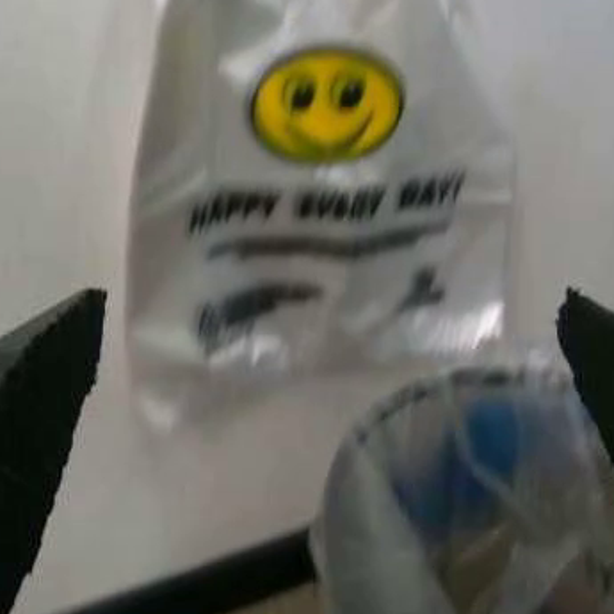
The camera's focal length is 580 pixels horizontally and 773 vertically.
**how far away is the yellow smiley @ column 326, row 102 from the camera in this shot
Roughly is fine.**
42 centimetres

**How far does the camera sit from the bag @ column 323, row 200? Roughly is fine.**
43 centimetres

